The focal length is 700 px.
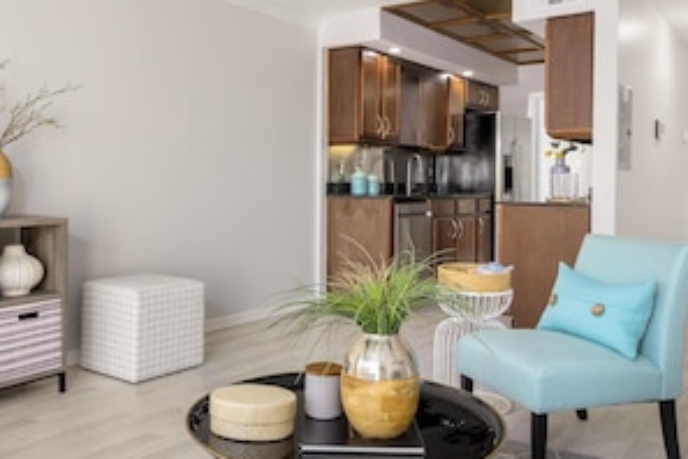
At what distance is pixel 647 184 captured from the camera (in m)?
5.61

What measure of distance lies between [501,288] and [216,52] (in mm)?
2812

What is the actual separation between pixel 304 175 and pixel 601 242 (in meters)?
3.16

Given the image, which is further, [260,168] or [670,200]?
[670,200]

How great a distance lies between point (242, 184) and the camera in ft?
17.3

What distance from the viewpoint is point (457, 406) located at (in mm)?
2036

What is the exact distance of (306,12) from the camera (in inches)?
226

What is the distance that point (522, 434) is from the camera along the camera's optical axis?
313 cm

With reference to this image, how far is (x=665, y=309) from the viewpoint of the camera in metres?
2.75

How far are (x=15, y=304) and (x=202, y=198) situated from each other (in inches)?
69.8

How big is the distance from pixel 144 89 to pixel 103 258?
1.11m

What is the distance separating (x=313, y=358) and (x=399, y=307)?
268 cm

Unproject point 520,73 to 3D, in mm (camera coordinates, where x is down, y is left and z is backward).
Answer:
(-1963, -2179, -8767)

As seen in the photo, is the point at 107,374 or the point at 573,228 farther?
the point at 573,228

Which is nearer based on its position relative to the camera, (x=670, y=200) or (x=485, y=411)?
(x=485, y=411)

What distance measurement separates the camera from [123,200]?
4355 mm

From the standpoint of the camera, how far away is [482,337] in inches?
112

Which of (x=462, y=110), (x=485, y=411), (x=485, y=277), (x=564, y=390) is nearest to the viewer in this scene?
(x=485, y=411)

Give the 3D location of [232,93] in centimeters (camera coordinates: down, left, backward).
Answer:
(-101, 83, -512)

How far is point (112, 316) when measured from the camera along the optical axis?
3869mm

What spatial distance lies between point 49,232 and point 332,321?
7.72 feet

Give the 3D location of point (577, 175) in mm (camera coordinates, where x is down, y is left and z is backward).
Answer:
(-533, -2218, -6781)

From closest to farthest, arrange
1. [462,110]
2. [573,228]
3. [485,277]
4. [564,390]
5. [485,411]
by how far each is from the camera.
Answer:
[485,411] → [564,390] → [485,277] → [573,228] → [462,110]
